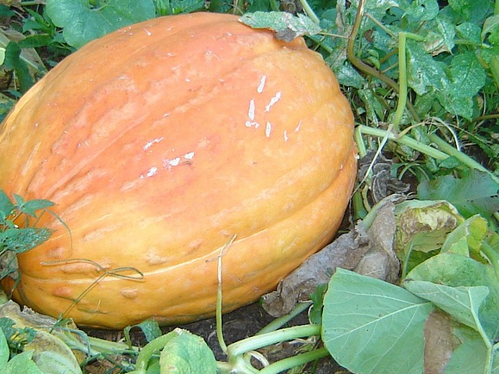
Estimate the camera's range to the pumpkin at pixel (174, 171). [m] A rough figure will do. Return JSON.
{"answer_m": 1.2}

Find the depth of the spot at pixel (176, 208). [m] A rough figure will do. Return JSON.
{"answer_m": 1.2}

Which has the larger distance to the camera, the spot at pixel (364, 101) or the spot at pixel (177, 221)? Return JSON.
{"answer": "spot at pixel (364, 101)"}

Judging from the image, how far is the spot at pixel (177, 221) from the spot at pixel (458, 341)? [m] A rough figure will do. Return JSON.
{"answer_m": 0.3}

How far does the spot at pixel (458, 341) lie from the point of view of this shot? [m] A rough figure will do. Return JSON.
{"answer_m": 1.2}

